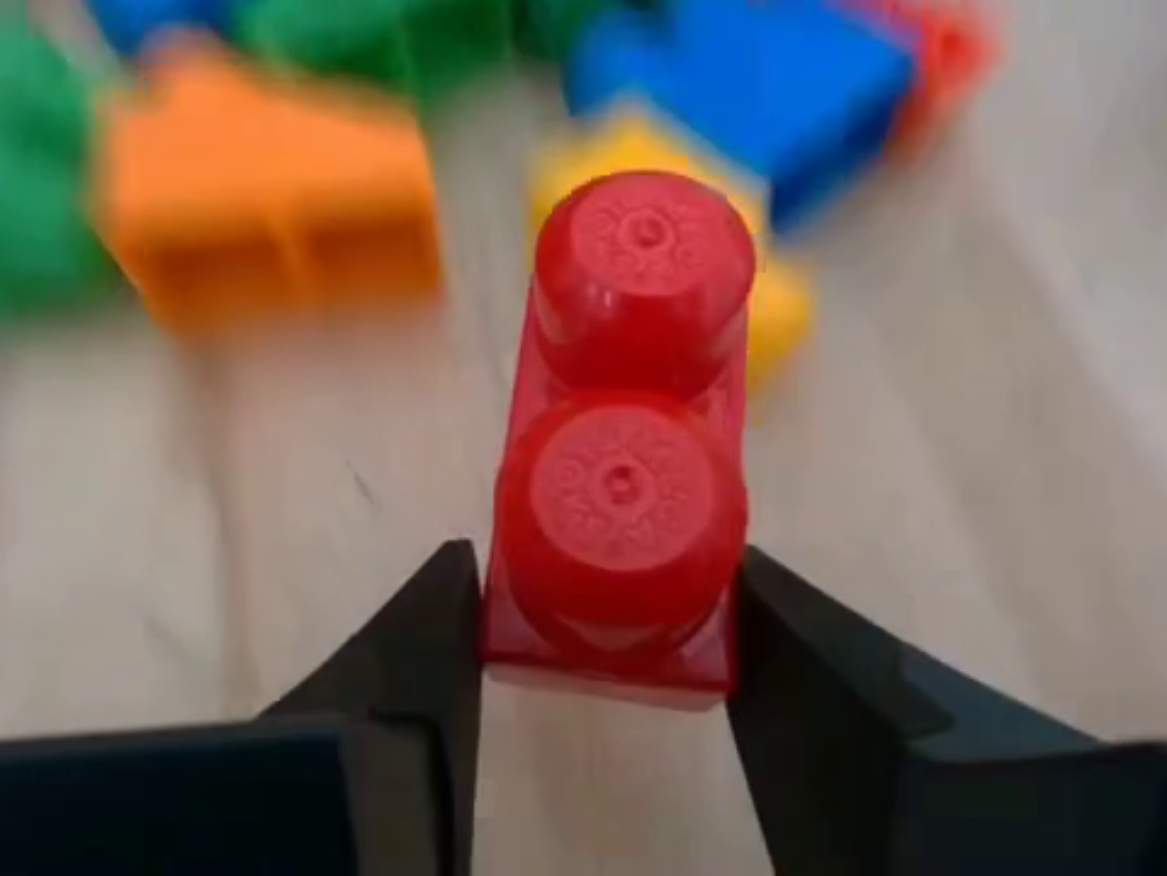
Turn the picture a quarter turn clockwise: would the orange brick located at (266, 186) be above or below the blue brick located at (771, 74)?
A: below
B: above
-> B
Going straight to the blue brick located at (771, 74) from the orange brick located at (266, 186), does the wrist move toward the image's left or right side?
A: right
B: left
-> A
